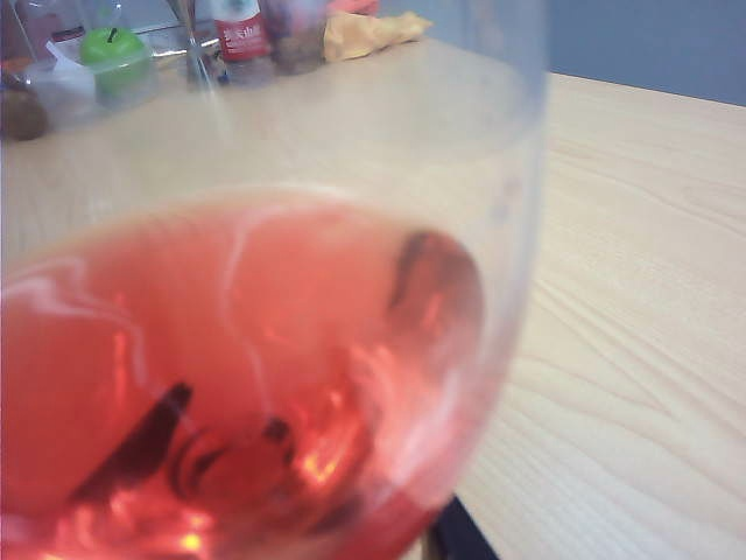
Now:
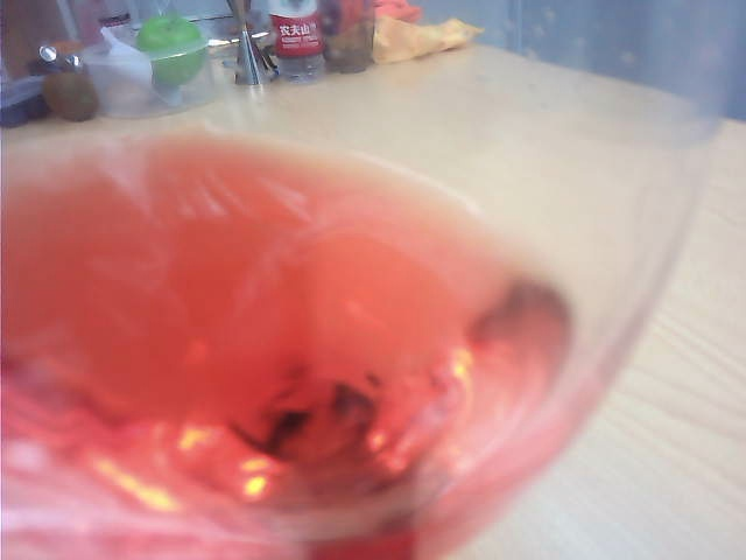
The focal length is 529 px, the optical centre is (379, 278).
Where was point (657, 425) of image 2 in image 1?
[549, 417]
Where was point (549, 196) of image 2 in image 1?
[480, 185]
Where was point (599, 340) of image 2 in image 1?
[504, 330]
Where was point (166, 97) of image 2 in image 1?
[110, 110]
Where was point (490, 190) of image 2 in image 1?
[421, 183]
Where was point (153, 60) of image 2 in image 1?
[96, 73]
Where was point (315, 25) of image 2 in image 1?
[259, 27]
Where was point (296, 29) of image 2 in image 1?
[239, 33]
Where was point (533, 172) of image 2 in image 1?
[468, 161]
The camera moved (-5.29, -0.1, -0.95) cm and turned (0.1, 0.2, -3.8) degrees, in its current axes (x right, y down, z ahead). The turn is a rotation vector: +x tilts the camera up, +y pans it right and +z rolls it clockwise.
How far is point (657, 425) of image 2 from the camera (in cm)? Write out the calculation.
Same point in image 1: (549, 417)
Lens distortion: small
Without the rotation = (549, 417) rotated by (-0.1, -0.2, 3.8) degrees = (537, 429)
Disparity in x = 537 - 657 = -120 px
Pixels from centre = 537 - 379 = 158 px
Depth = (focal length * move right - pixels from centre * move ahead) / disparity = (529 * (-5.29) - 158 * (-0.95)) / (-120) = (-2798.41 - (-150.1)) / (-120) = -2648.31 / (-120) = 22.1 cm
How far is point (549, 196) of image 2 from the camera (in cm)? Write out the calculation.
Same point in image 1: (480, 185)
Lens distortion: small
Without the rotation = (480, 185) rotated by (-0.1, -0.2, 3.8) degrees = (484, 193)
Disparity in x = 484 - 549 = -65 px
Pixels from centre = 484 - 379 = 105 px
Depth = (focal length * move right - pixels from centre * move ahead) / disparity = (529 * (-5.29) - 105 * (-0.95)) / (-65) = (-2798.41 - (-99.75)) / (-65) = -2698.66 / (-65) = 41.5 cm
